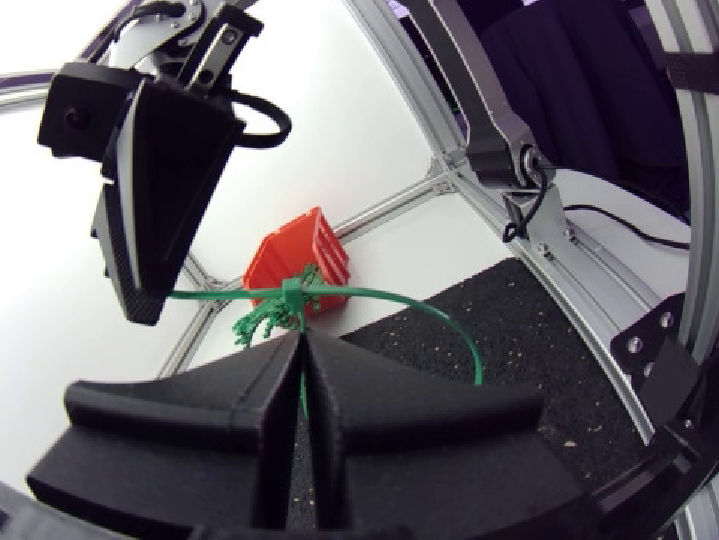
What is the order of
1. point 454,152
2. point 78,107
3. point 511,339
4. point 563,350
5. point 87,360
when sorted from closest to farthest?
point 78,107 < point 563,350 < point 511,339 < point 87,360 < point 454,152

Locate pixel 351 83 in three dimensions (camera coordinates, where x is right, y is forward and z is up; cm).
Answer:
(-0.6, 67.0, 40.9)

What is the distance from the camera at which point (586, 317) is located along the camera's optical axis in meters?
0.260

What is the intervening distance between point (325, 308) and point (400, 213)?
31.7cm

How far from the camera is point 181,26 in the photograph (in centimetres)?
15.5

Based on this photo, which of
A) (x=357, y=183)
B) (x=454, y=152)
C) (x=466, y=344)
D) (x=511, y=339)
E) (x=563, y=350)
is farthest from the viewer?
(x=357, y=183)

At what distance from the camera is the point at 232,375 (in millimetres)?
58

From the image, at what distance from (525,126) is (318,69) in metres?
0.514

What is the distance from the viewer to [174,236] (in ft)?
0.335

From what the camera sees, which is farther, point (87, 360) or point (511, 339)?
point (87, 360)

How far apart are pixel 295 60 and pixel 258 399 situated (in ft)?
2.534

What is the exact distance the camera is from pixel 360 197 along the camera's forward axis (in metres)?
0.797

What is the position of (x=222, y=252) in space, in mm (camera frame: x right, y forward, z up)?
(-367, 858, 44)

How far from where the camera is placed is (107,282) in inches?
23.18

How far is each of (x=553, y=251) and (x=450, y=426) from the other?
379 mm

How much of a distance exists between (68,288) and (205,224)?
40.8 centimetres

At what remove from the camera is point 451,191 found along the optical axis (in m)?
0.717

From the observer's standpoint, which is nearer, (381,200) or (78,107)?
(78,107)

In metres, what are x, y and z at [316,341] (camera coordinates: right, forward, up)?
(-0.012, 0.096, -0.021)

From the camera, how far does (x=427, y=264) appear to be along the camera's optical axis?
548mm

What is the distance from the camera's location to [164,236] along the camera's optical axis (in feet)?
0.327

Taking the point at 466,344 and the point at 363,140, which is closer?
the point at 466,344

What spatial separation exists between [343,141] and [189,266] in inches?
20.68
